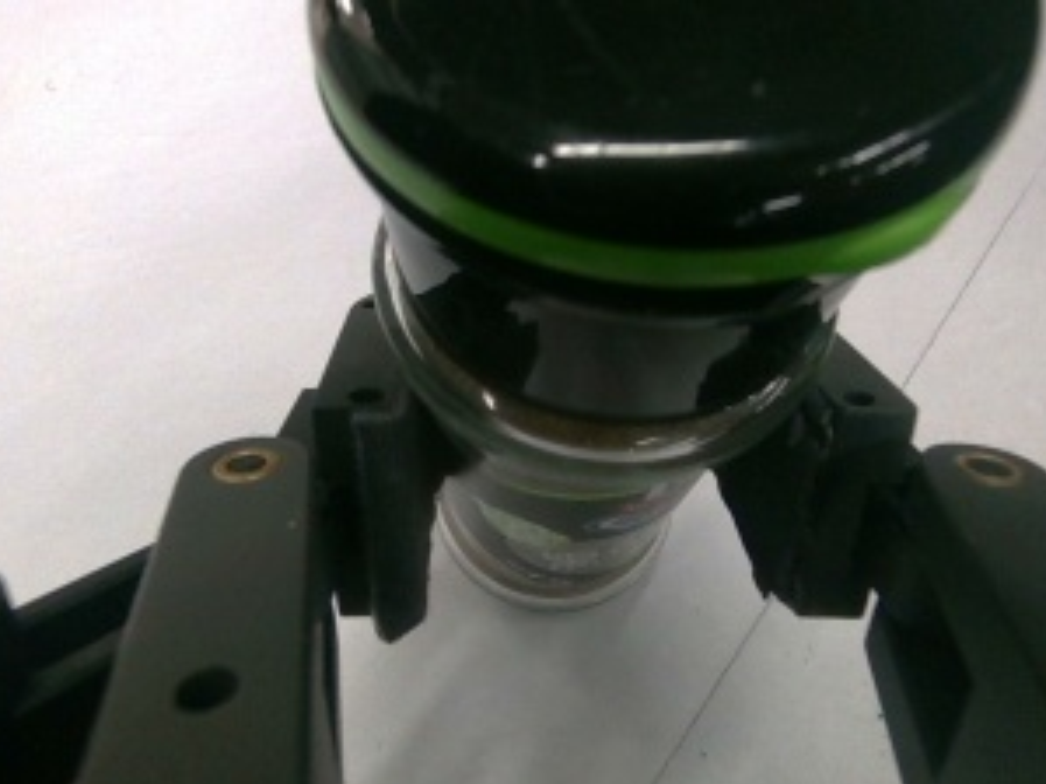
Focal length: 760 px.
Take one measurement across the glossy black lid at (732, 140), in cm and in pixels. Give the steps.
Physical size ~ 3.1 cm
Opposite edges: (348, 140), (991, 140)
Size in pixels = 991 - 348 = 643 px
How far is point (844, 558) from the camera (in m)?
0.07
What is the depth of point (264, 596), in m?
0.05
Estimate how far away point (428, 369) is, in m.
0.06
